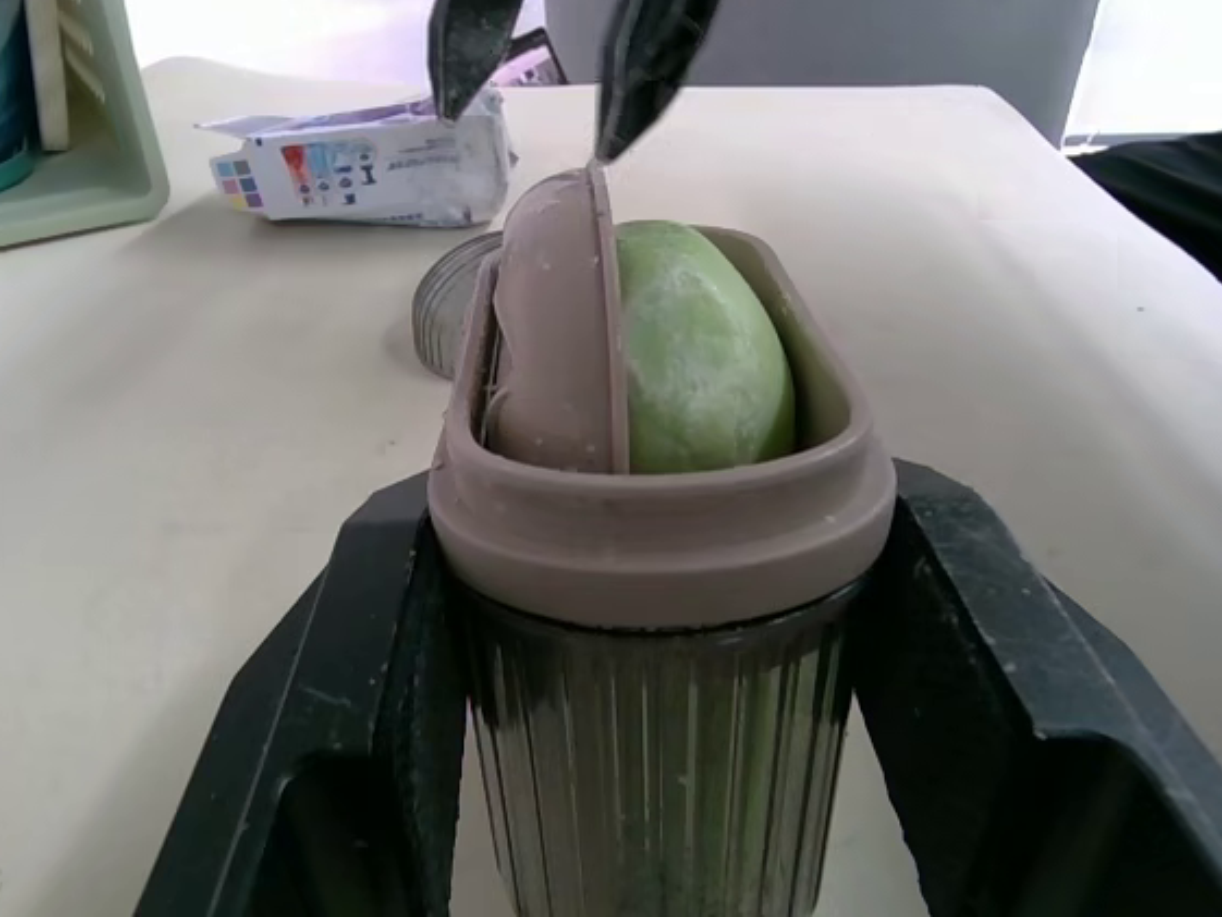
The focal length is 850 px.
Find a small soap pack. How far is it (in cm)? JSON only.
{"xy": [393, 166], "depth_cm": 36.2}
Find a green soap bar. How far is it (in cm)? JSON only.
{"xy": [706, 362], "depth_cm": 7.4}
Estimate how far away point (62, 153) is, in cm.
47.0
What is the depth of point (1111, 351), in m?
0.250
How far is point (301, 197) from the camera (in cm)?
37.4
